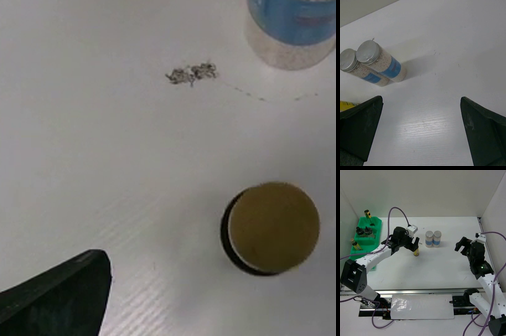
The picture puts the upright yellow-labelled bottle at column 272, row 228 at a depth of 14.4 cm.
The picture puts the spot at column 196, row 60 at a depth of 31.4 cm.
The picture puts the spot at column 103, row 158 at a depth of 31.2 cm.
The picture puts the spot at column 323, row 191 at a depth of 29.0 cm.
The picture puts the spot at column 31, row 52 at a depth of 32.9 cm.
